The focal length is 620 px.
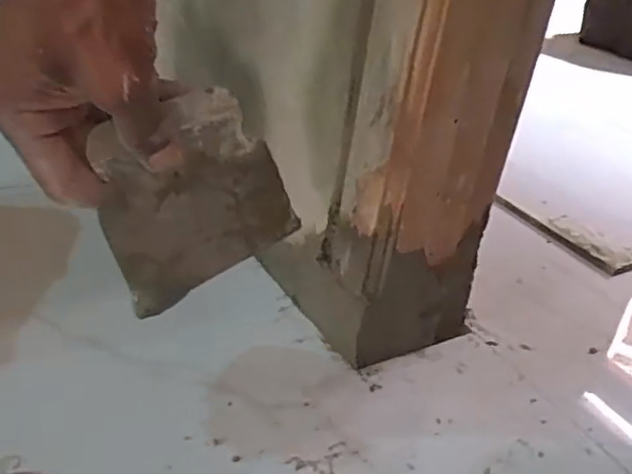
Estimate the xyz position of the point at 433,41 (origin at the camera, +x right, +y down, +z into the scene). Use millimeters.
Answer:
(67, -111, 354)

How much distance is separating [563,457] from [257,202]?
274 millimetres

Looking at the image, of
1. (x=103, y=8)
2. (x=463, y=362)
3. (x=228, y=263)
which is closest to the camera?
(x=103, y=8)

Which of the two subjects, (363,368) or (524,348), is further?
(524,348)

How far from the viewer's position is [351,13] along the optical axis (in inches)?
15.79

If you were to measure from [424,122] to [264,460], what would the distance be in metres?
0.234

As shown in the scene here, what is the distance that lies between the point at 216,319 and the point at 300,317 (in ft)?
0.230

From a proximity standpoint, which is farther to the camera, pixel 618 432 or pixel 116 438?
pixel 618 432

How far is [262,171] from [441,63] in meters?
0.122

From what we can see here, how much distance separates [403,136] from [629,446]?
0.276 metres

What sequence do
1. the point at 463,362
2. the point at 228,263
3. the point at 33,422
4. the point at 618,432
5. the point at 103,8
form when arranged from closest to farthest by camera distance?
1. the point at 103,8
2. the point at 228,263
3. the point at 33,422
4. the point at 618,432
5. the point at 463,362

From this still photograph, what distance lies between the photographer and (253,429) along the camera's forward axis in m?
0.416

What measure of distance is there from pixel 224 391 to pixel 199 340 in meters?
0.059

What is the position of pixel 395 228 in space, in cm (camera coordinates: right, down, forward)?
(5.4, -0.5, 42.4)

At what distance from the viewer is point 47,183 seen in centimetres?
30.2

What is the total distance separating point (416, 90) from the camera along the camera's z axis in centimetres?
36.9

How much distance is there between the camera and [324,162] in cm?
46.7

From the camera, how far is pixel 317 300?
50.6 cm

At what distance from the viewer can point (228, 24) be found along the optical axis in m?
0.549

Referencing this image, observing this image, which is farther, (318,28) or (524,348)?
(524,348)

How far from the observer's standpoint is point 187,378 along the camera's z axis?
0.449m

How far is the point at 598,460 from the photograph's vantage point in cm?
43.3

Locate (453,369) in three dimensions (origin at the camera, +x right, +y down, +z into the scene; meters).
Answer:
(0.108, 0.105, 0.494)
